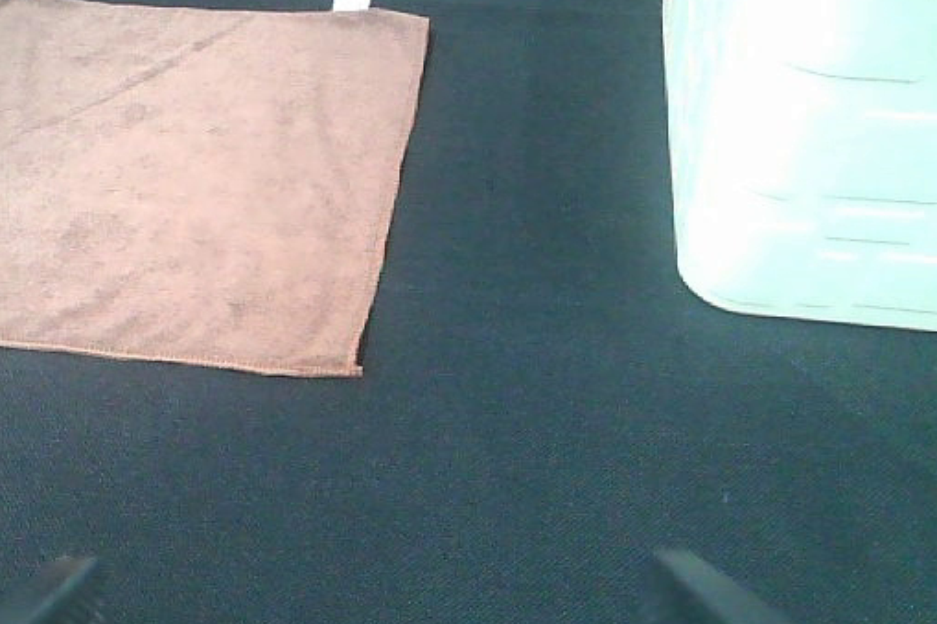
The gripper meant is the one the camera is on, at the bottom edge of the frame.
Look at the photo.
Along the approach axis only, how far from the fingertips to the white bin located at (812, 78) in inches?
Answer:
About 10.8 inches.
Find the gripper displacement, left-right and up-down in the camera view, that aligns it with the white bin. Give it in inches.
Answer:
Right by 7.1 inches; up by 2.1 inches.
